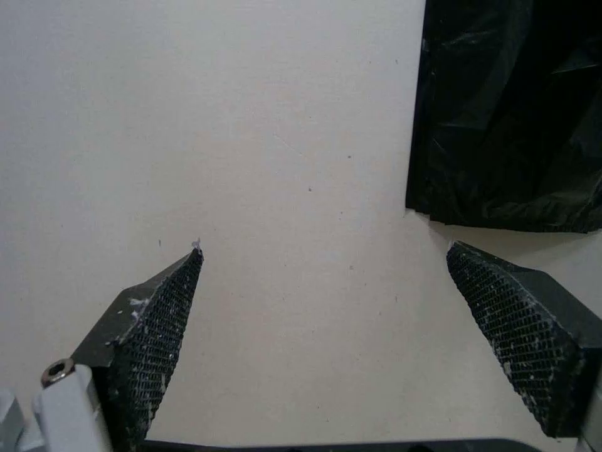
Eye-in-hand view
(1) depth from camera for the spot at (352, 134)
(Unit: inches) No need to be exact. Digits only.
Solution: 19
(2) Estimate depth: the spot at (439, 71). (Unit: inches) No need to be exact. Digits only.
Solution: 17
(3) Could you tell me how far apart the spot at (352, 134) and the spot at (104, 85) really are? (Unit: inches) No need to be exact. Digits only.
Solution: 16
